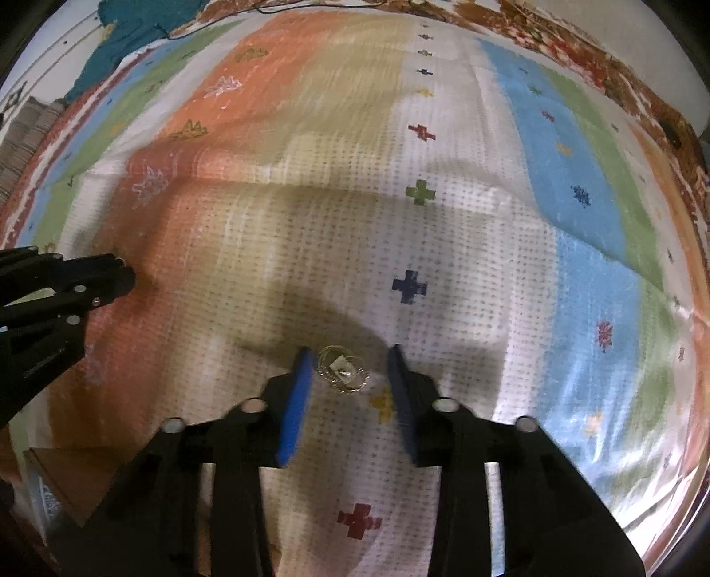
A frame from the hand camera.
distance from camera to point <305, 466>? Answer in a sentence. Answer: Point <305, 466> lies at roughly 0.104 m from the camera.
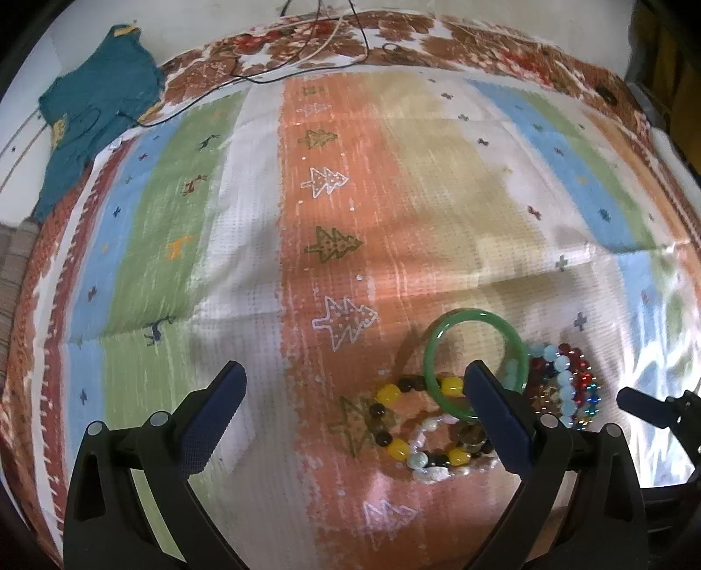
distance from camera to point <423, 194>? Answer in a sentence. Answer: Point <423, 194> lies at roughly 0.221 m from the camera.
